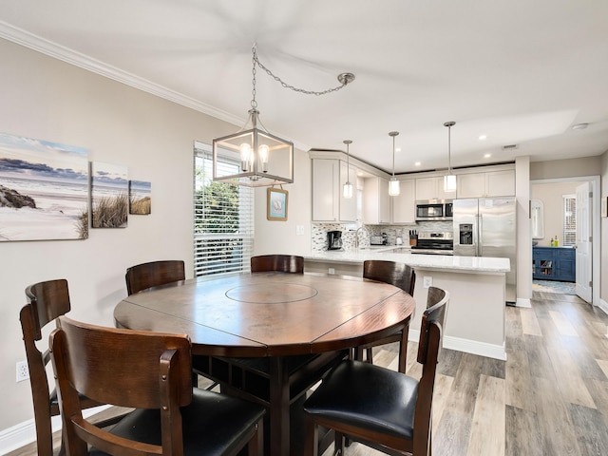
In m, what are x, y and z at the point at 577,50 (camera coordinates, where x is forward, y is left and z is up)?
(1.95, -1.77, 1.15)

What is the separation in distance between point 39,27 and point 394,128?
3.10 meters

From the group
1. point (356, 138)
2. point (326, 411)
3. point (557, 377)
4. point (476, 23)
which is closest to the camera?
point (326, 411)

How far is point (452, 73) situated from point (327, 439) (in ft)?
8.23

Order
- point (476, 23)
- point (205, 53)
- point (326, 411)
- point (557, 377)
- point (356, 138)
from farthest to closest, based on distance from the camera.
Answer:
1. point (356, 138)
2. point (557, 377)
3. point (205, 53)
4. point (476, 23)
5. point (326, 411)

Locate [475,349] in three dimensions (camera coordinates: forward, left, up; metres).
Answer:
(2.93, -1.67, -1.18)

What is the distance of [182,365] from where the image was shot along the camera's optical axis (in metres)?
0.71

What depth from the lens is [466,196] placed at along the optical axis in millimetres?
5402

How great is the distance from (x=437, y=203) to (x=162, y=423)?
5804mm

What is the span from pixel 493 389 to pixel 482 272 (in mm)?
980

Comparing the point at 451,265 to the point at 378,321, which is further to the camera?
the point at 451,265

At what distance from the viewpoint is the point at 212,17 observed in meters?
1.65

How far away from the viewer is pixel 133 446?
2.48ft

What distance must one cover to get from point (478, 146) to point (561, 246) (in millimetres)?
4866

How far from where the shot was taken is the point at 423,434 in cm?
98

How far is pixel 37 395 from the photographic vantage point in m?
1.14

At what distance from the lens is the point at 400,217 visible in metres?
6.15

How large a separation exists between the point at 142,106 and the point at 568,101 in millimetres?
3682

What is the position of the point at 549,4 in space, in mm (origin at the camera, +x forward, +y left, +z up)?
(1543, -1257, 1145)

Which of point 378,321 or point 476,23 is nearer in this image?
point 378,321

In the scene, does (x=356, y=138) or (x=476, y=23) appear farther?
(x=356, y=138)

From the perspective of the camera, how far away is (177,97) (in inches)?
102

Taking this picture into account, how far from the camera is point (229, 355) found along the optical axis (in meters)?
0.97
